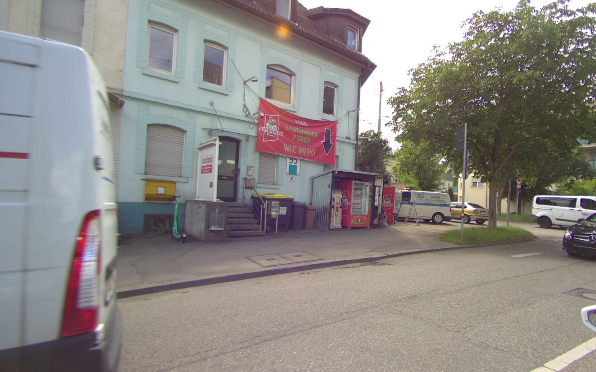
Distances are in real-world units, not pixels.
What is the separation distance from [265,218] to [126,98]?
29.1 ft

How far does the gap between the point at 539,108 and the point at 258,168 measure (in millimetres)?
11586

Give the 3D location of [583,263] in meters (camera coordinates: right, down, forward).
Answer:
(7.00, 1.78, 7.55)

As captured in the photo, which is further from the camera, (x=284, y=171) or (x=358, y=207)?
(x=358, y=207)

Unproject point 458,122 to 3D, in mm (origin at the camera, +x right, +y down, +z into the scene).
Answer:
(6377, -2539, 12358)

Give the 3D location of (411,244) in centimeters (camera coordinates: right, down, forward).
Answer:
(357, 172, 980)

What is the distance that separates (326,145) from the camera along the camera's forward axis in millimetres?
13476

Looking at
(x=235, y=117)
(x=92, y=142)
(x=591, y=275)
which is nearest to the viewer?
(x=92, y=142)

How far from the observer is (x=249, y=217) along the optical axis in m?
10.4

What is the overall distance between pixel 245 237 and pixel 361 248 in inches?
136

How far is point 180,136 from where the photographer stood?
6.17ft

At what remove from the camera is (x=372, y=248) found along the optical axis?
9019 mm

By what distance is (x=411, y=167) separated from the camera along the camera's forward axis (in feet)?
123

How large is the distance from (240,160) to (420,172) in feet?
101

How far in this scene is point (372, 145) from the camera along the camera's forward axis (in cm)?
2216

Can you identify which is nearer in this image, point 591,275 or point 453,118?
point 591,275

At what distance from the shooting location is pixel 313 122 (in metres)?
13.1

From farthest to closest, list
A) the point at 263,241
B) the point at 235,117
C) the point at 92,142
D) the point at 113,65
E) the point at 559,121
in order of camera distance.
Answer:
1. the point at 559,121
2. the point at 235,117
3. the point at 263,241
4. the point at 113,65
5. the point at 92,142

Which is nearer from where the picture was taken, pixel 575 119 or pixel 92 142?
pixel 92 142

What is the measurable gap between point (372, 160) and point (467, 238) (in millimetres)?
12134

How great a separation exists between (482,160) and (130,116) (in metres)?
17.3

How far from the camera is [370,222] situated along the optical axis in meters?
13.9

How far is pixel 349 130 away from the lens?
47.6 ft
